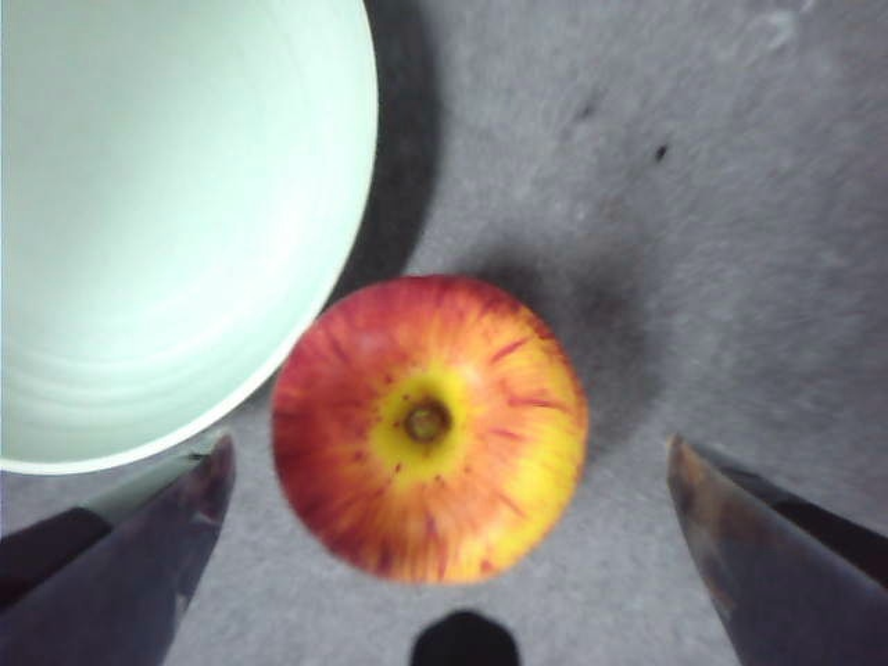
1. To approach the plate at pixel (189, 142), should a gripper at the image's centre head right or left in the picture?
left
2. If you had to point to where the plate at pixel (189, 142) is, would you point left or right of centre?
left
